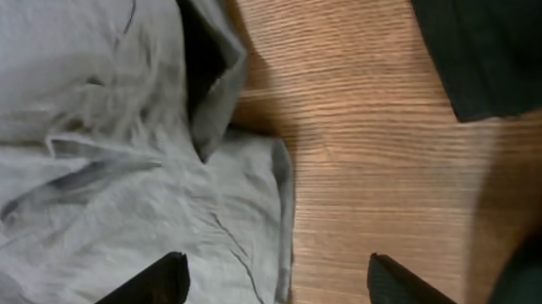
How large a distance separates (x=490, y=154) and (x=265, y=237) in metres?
0.136

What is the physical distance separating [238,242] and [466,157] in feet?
0.480

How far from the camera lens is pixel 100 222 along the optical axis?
23.4 centimetres

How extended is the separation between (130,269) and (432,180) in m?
0.236

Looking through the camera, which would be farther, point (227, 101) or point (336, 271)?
point (336, 271)

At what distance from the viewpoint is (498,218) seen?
5.95 inches

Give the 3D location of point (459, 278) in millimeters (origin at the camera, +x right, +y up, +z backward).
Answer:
(108, -72, -169)

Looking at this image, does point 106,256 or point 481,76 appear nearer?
point 481,76

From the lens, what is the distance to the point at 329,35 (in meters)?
0.147

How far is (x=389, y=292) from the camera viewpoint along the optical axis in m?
0.079

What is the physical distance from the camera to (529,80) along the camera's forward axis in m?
0.114

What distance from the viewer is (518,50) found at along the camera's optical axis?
0.113 meters

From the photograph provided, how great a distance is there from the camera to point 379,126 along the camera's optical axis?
15.4 centimetres

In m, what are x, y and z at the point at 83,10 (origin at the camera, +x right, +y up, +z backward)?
(-0.112, 0.085, -0.184)

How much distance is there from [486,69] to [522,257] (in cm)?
9.1

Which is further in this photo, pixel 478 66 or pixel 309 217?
pixel 309 217

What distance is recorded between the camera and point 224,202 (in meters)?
0.196
